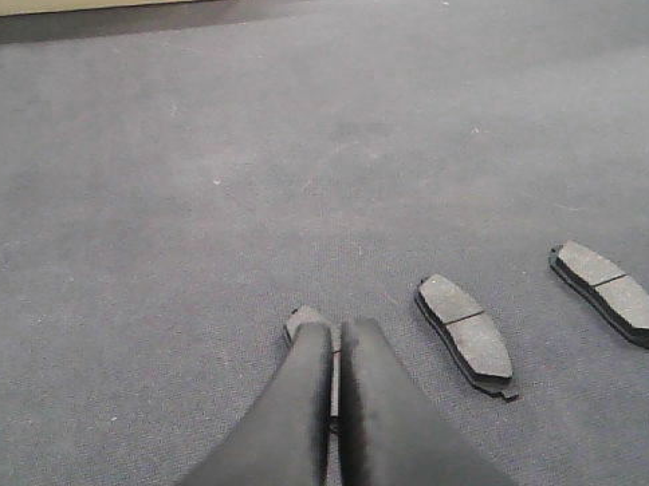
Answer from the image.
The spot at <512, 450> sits 0.391 m from the camera.
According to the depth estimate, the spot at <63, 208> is 0.593 m from the camera.
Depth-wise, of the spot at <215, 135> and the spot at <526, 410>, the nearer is the spot at <526, 410>.
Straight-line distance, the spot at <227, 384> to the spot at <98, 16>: 0.755 m.
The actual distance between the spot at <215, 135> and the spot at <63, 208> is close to 0.172 m.
